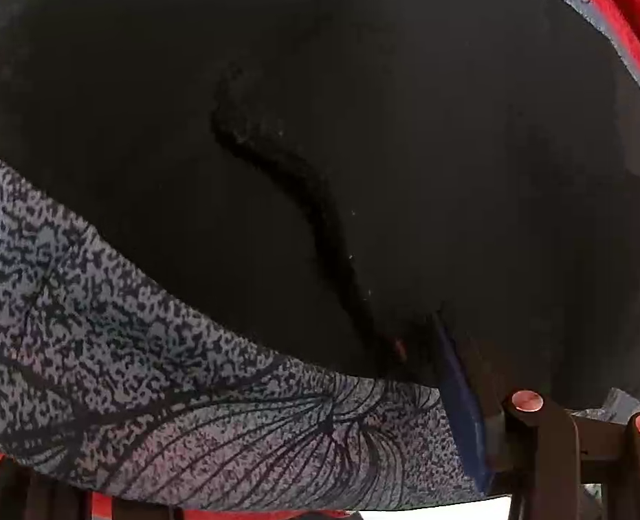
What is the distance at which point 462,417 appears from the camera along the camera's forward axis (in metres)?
0.09

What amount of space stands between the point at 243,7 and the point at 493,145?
10.3cm

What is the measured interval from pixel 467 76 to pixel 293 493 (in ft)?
0.48

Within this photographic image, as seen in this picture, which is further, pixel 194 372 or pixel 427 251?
pixel 427 251

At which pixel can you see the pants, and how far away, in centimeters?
(287, 71), 10.2 centimeters

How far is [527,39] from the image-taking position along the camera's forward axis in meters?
0.16

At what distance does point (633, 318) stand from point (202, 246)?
9.16 inches

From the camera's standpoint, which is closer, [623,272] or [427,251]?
[427,251]

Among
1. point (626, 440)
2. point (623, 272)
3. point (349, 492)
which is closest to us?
point (626, 440)

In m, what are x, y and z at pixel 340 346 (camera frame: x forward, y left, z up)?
(0.109, -0.005, -0.023)

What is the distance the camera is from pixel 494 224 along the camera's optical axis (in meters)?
0.14

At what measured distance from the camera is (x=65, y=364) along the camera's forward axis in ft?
0.22

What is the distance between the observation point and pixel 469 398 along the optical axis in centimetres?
8.5

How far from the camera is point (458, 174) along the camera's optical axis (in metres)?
0.14

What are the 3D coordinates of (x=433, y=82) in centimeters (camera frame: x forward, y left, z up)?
(13.0, -3.8, 5.9)

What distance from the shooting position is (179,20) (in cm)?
8.5

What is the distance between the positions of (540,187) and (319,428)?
0.13 meters

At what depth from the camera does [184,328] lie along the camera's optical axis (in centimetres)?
8.3
